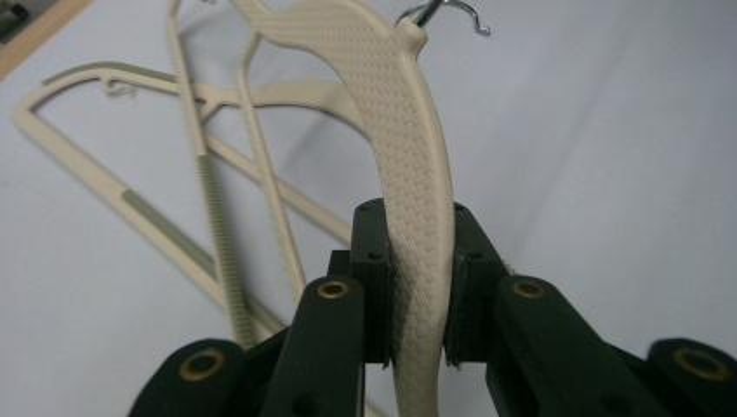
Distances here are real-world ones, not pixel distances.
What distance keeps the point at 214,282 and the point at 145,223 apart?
0.057 m

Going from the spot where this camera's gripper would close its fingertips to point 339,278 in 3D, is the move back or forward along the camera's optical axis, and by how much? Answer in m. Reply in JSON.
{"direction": "back", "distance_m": 0.039}

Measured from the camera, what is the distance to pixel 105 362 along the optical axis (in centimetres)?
16.5

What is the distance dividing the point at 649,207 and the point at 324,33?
0.453 ft

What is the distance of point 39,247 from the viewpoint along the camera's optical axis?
0.662 feet

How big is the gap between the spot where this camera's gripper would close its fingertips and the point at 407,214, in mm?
29

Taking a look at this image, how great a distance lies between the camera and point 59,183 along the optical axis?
22.0cm

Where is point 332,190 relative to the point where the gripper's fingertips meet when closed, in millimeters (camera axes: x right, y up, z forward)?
(-27, 16, 66)

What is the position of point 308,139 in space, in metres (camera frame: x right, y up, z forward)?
(-0.031, 0.036, 0.195)

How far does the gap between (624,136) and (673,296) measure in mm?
69

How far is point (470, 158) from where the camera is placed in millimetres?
171

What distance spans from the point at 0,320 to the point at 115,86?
0.499 feet

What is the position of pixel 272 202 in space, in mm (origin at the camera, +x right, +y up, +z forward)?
(-47, 3, 182)

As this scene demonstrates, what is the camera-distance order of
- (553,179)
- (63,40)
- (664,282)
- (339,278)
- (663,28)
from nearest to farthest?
(339,278), (664,282), (553,179), (663,28), (63,40)

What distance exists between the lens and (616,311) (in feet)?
0.436

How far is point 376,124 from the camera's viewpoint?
8.8cm

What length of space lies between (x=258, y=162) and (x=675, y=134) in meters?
0.189

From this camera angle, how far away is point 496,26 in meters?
0.203

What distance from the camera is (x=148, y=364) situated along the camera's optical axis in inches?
6.32

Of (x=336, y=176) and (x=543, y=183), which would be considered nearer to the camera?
(x=543, y=183)

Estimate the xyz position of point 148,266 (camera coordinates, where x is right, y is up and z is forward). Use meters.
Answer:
(-0.107, -0.028, 0.182)

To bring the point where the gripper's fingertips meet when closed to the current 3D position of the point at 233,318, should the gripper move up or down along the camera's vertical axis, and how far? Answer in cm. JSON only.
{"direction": "down", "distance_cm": 3.9}

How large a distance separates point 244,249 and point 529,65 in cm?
16.5

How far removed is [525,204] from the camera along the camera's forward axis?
0.515 feet

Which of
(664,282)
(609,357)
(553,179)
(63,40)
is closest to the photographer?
(609,357)

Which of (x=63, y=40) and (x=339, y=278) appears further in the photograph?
(x=63, y=40)
